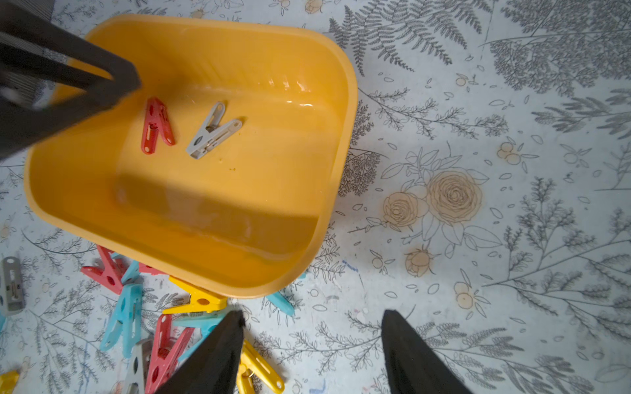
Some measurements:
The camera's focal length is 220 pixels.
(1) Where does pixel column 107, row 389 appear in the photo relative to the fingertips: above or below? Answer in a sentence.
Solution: In the photo, pixel column 107, row 389 is below the fingertips.
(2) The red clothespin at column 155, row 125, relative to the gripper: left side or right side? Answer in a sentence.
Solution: Relative to the end effector, the red clothespin at column 155, row 125 falls on the left.
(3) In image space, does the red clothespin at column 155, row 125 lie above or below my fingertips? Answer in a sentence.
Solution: In the picture, the red clothespin at column 155, row 125 is above the fingertips.
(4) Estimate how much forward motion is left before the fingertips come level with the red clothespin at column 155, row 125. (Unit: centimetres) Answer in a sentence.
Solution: The approach-axis offset between the TCP and the red clothespin at column 155, row 125 is 17.3 cm.
